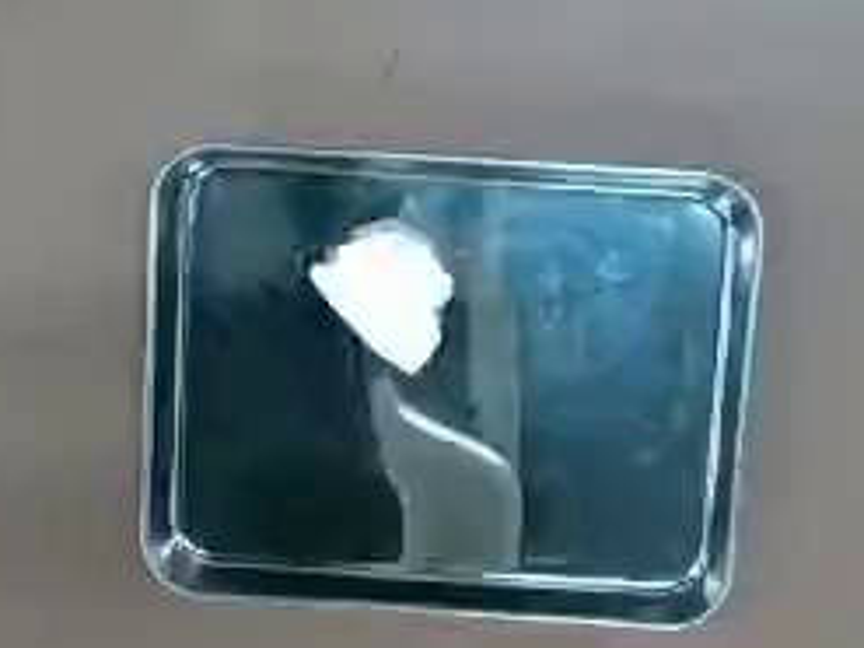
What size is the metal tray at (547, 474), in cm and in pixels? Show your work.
Actual size ~ 26.6 cm
Opposite edges: (148, 364), (745, 404)
Size in pixels = sqrt((745 - 148)**2 + (404 - 364)**2) = 598 px
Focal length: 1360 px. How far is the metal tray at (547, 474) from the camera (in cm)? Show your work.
Depth = focal length * actual size / size in pixels = 1360 * 26.6 / 598 = 60.5 cm
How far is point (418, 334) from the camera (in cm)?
59.0
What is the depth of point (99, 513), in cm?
62.5
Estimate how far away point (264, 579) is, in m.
0.619
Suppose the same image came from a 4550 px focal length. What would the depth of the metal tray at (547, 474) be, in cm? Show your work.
Depth = focal length * actual size / size in pixels = 4550 * 26.6 / 598 = 202.4 cm
